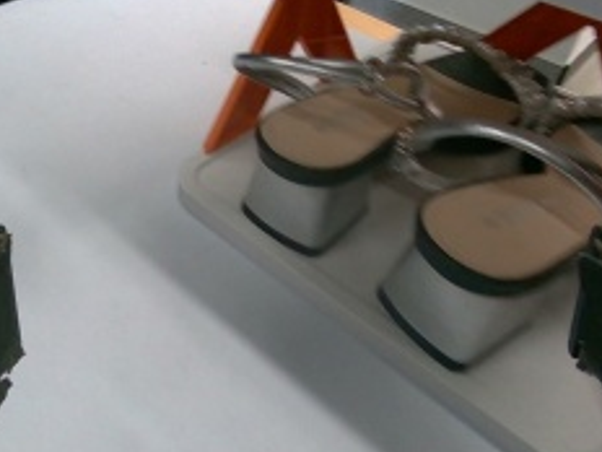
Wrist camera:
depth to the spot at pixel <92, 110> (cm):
35.1
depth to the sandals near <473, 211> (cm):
23.1
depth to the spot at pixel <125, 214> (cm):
29.2
